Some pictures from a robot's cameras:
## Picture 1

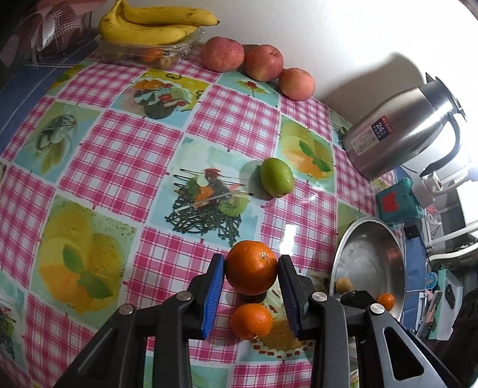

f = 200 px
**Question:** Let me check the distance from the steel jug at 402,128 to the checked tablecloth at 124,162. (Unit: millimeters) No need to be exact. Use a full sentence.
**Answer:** A string stretched from the steel jug at 402,128 to the checked tablecloth at 124,162 would measure 423 millimeters.

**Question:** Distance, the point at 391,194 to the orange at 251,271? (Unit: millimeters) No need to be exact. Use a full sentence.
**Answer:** The vector from the point at 391,194 to the orange at 251,271 has a length of 358 millimeters.

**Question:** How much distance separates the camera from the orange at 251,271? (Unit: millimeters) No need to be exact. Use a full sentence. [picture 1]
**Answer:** Seen from the camera, the orange at 251,271 lies at a depth of 106 millimeters.

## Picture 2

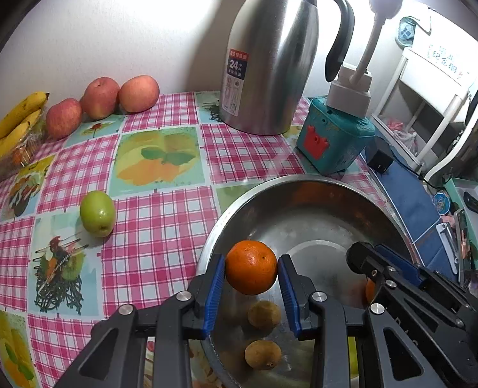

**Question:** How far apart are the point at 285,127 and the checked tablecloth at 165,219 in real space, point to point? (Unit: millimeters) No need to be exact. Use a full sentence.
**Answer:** From the point at 285,127 to the checked tablecloth at 165,219 it is 225 millimeters.

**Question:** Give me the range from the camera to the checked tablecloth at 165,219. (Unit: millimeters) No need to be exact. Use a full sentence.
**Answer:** The camera is separated from the checked tablecloth at 165,219 by 181 millimeters.

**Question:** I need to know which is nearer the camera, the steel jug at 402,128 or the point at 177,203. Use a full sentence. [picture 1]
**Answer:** For the steel jug at 402,128 versus the point at 177,203, closer to the camera is the point at 177,203.

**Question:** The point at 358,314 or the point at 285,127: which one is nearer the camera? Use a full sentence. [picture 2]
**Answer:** Between the point at 358,314 and the point at 285,127, the one closer to the camera is the point at 358,314.

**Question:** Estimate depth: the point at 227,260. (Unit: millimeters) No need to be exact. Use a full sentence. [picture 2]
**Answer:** The point at 227,260 is at a depth of 116 millimeters.

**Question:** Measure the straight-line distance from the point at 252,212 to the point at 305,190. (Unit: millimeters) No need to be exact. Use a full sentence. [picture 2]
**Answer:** In the real scene, the point at 252,212 and the point at 305,190 are separated by 66 millimeters, point to point.

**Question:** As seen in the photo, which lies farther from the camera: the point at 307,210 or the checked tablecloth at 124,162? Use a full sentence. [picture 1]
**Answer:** Looking at the point at 307,210 and the checked tablecloth at 124,162, the one further back is the point at 307,210.

